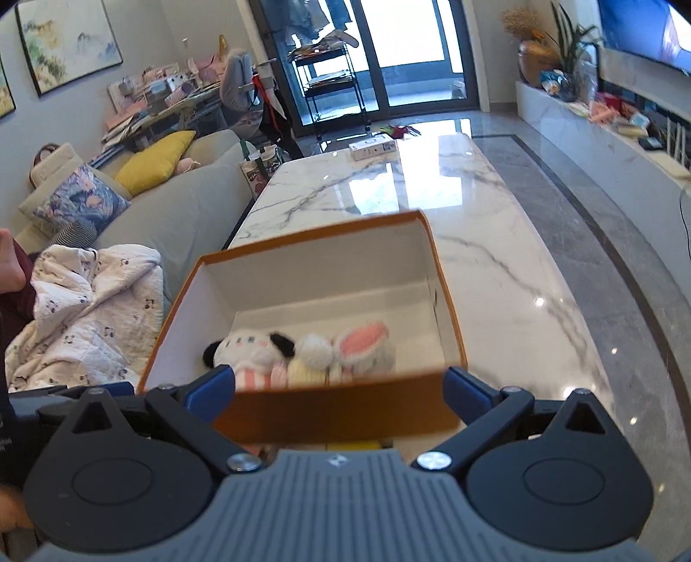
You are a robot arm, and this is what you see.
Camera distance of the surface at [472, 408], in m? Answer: about 0.10 m
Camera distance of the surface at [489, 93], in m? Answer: about 2.15 m
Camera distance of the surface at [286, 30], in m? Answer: about 2.17 m
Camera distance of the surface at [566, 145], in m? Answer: about 1.40 m
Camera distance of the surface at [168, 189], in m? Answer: about 1.20 m
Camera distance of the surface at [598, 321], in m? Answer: about 0.72 m
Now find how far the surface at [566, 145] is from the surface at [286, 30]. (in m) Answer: about 2.45 m
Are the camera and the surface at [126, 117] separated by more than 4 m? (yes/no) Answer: no
